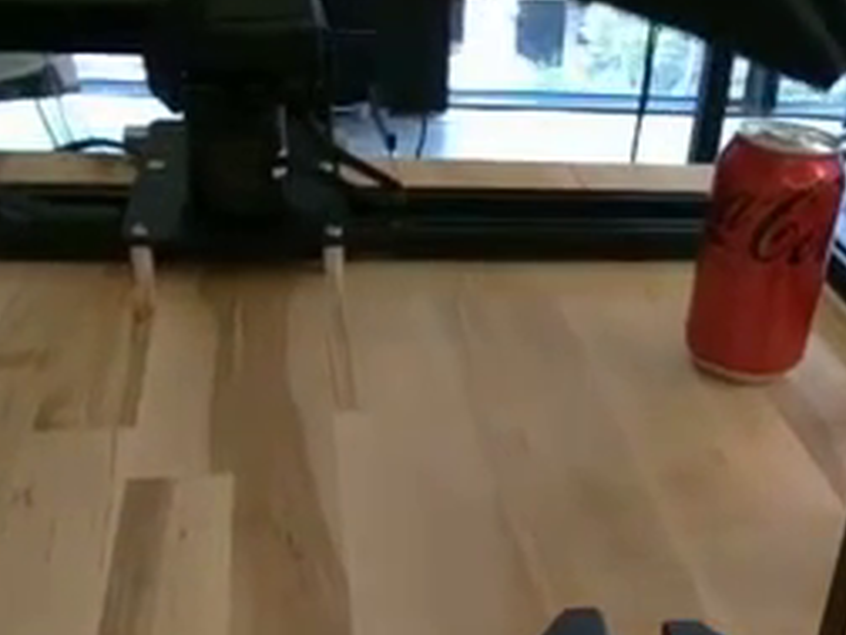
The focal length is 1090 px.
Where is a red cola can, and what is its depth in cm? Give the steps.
Pixel: (767, 253)
Endpoints: (741, 382), (791, 121)
Size in the image = sqrt((791 - 741)^2 + (382 - 121)^2) = 266 px
Actual size: about 13.3 cm
Depth = focal length * actual size / size in the image = 1090 * 13.3 / 266 = 54.5 cm
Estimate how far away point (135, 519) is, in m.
0.44
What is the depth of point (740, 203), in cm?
53.3
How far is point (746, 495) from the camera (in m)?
0.49
